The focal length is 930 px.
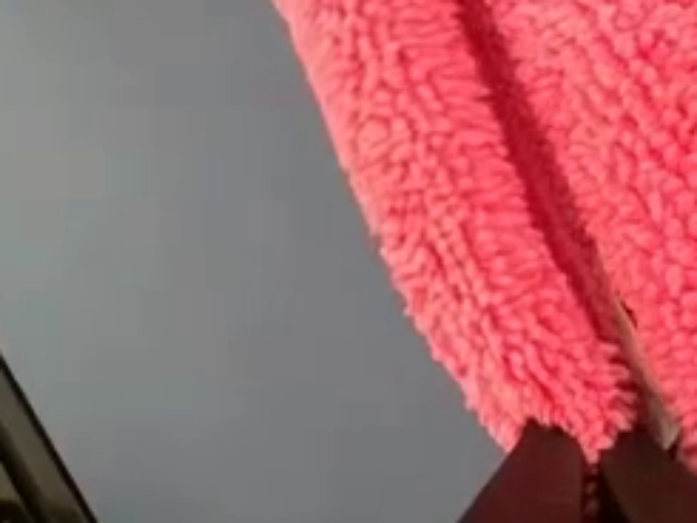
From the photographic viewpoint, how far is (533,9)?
14.0 cm

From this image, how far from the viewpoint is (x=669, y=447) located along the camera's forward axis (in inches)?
4.65

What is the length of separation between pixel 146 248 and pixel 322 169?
0.047 metres

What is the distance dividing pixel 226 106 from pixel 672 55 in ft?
0.288

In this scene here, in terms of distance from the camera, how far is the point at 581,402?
4.58 inches

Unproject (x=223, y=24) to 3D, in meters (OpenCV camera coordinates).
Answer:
(-0.023, -0.046, 0.187)

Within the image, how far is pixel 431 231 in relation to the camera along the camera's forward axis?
13.1 cm

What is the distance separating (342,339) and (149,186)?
0.202ft

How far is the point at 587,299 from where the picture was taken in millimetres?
126

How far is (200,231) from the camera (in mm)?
181

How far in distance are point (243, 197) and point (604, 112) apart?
0.235 ft

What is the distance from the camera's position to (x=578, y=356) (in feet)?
0.392

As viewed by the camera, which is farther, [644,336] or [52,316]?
[52,316]

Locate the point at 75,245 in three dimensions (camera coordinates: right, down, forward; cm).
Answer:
(-5.7, -0.3, 20.6)

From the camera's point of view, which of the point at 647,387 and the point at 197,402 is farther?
the point at 197,402

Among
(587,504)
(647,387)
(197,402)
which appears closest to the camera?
(587,504)

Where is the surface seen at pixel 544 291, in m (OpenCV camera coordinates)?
(0.027, 0.004, 0.124)

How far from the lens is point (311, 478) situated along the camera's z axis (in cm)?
15.4

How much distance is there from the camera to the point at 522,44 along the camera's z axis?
14.0 centimetres

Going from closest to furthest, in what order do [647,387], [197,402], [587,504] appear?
[587,504]
[647,387]
[197,402]

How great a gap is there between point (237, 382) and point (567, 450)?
8.6 cm

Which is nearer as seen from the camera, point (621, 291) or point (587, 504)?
point (587, 504)
